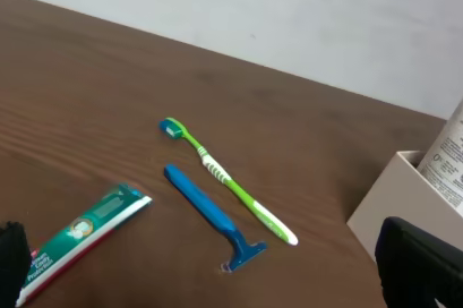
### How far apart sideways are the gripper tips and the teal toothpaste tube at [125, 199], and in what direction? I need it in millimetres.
left 56

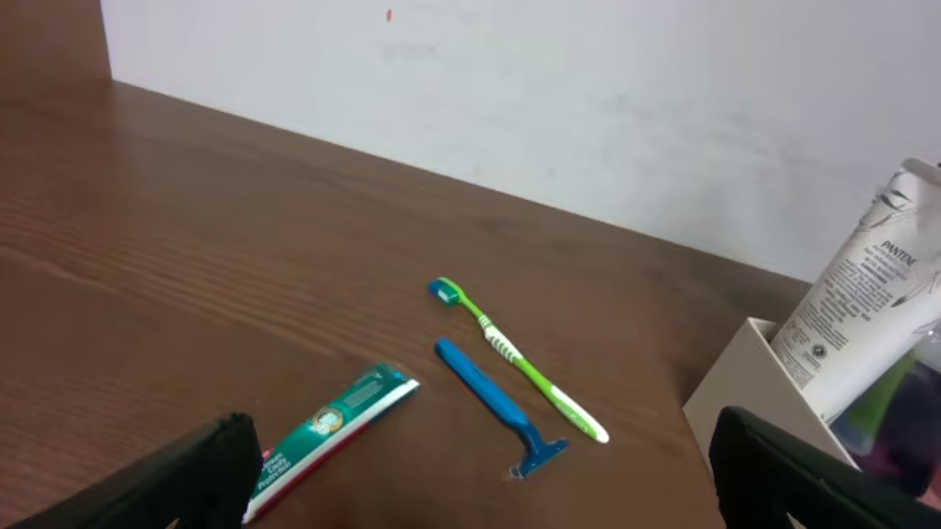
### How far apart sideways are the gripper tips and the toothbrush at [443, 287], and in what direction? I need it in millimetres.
left 26

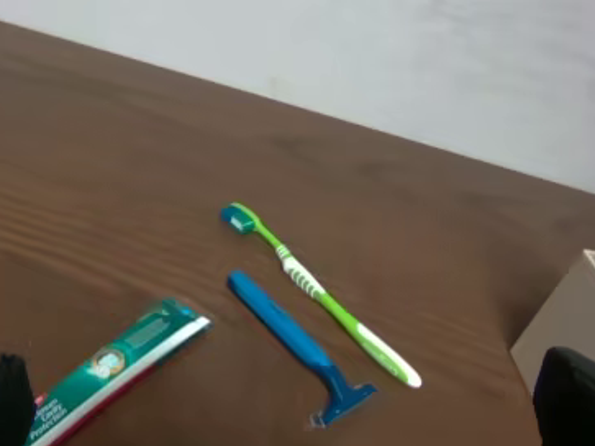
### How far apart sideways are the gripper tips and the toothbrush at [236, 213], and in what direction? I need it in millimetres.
left 26

